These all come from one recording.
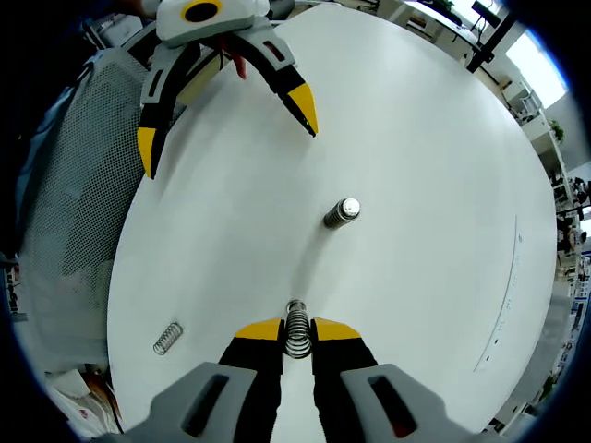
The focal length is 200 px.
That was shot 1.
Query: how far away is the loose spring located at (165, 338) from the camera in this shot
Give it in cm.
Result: 14.5
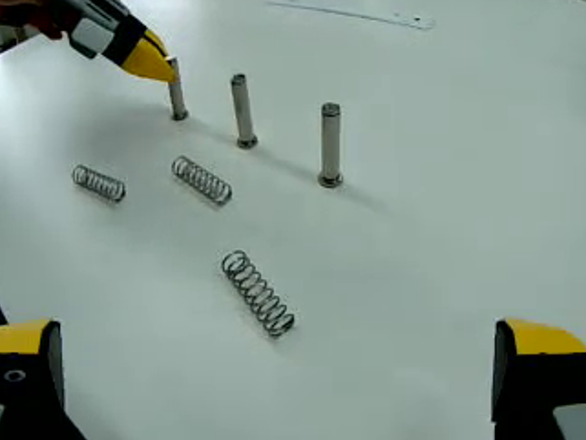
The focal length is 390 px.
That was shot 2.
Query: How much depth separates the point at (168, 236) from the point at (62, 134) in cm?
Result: 9.6
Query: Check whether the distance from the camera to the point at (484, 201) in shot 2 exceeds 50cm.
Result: nope
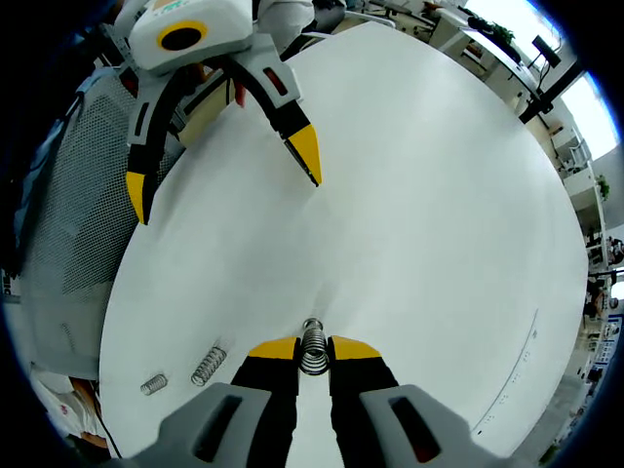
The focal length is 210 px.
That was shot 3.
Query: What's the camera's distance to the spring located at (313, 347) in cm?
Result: 10.1
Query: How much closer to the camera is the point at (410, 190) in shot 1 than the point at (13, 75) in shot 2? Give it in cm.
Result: 29.2
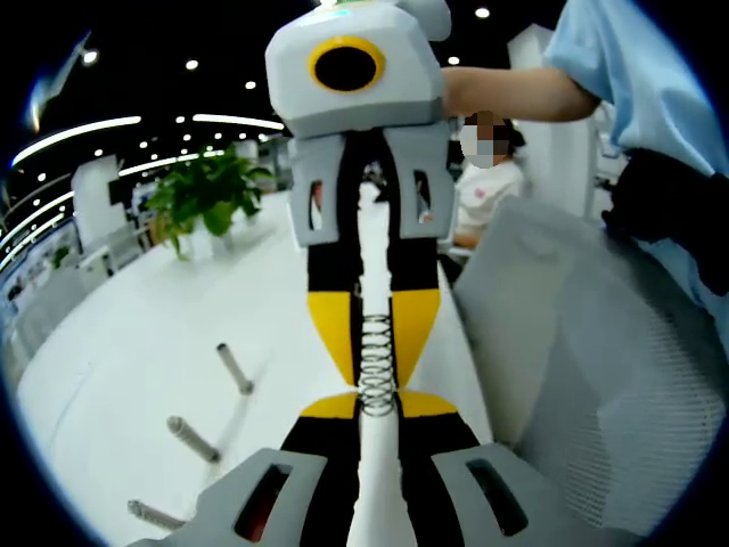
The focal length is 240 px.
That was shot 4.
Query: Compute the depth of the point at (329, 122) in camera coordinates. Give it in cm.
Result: 9.6
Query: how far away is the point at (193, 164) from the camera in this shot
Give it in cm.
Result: 40.4
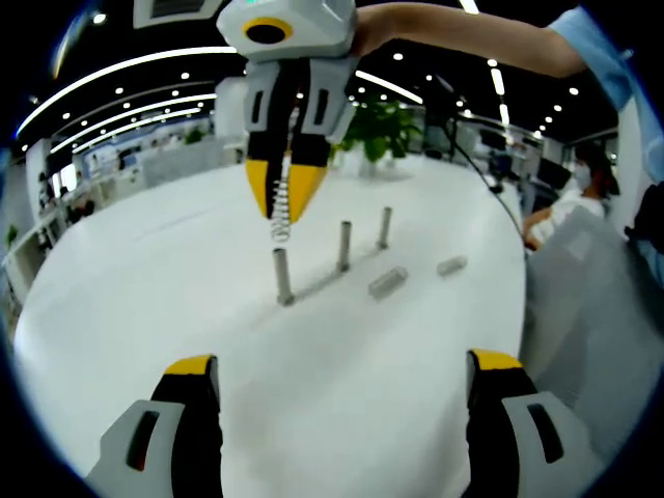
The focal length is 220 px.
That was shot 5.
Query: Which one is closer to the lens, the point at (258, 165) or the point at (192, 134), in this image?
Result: point at (258, 165)
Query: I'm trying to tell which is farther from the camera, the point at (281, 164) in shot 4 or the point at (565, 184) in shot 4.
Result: point at (281, 164) in shot 4
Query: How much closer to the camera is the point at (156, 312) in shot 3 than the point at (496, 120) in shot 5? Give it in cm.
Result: 344.4
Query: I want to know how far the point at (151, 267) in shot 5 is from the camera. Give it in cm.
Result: 23.6
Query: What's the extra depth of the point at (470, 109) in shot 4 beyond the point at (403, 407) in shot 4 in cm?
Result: 8.2
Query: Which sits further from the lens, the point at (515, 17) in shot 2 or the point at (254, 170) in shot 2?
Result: point at (515, 17) in shot 2
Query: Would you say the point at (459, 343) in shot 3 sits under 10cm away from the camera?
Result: nope
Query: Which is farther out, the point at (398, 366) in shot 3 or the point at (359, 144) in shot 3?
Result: point at (359, 144) in shot 3
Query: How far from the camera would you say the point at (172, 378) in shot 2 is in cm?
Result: 17.1
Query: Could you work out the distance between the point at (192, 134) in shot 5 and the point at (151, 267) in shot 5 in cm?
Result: 297.2
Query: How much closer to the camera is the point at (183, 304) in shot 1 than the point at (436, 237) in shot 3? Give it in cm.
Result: 2.5
